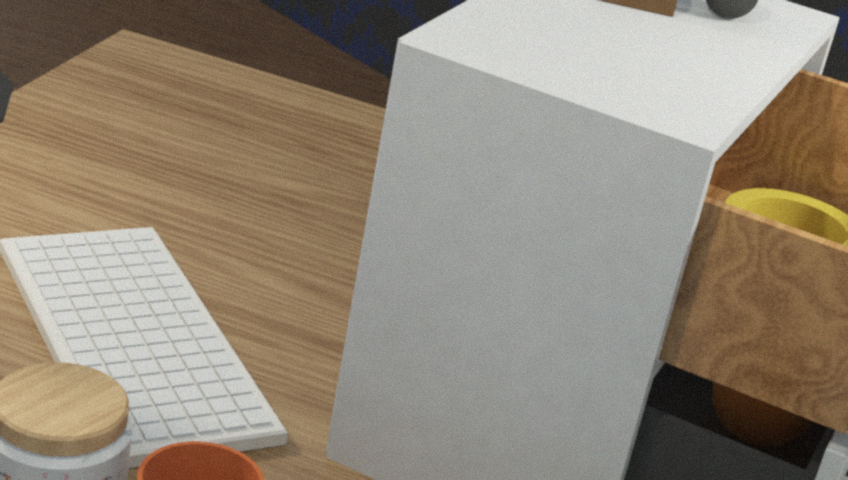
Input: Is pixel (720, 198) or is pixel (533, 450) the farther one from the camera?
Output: Pixel (720, 198)
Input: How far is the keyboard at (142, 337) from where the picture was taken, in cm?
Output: 119.4 centimeters
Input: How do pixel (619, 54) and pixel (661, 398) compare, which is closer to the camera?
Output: Pixel (619, 54)
